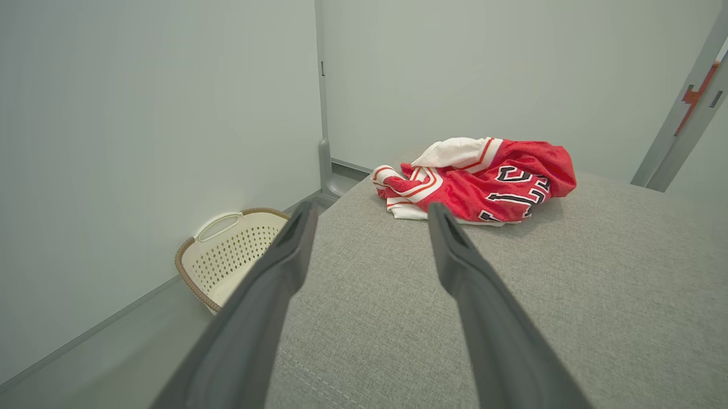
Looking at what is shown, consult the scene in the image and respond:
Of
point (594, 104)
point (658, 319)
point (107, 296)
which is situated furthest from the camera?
point (594, 104)

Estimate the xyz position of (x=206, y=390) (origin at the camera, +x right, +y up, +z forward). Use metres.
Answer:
(-0.030, -0.037, 0.050)

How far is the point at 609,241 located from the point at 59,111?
0.721m

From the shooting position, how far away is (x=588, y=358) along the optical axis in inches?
7.89

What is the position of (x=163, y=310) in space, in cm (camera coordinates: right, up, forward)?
(-43.0, -24.6, 57.8)

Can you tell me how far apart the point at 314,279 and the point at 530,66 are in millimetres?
730

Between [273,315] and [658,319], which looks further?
[658,319]

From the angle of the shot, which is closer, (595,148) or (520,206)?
(520,206)

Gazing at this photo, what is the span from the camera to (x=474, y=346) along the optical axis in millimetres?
66

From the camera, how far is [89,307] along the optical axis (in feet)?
1.567

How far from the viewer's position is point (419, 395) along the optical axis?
0.626 ft

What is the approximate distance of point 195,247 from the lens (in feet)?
1.942

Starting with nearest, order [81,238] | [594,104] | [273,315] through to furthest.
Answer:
[273,315], [81,238], [594,104]

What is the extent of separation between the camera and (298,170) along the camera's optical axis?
804 millimetres

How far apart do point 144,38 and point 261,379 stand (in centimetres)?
56.2

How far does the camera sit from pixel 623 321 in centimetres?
22.0

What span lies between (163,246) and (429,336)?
0.570 m

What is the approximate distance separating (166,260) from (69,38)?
41.5 centimetres

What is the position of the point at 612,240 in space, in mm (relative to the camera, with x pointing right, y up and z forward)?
(275, -49, 297)

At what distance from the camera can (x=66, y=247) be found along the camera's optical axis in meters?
0.422

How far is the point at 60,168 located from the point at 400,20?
2.664ft

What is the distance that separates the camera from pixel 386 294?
25.0cm

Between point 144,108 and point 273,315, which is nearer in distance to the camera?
point 273,315
